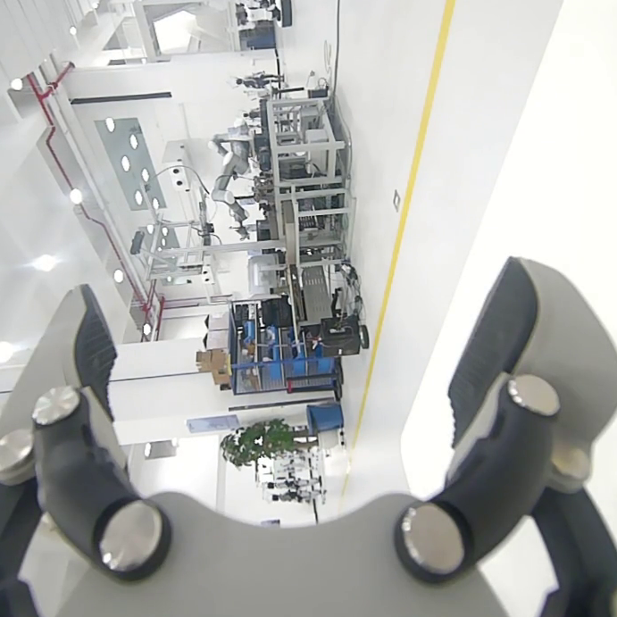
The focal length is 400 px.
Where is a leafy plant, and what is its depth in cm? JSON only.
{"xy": [269, 437], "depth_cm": 592.9}
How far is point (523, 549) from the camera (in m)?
0.403
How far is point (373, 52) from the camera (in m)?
3.004
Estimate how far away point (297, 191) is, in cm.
432.7
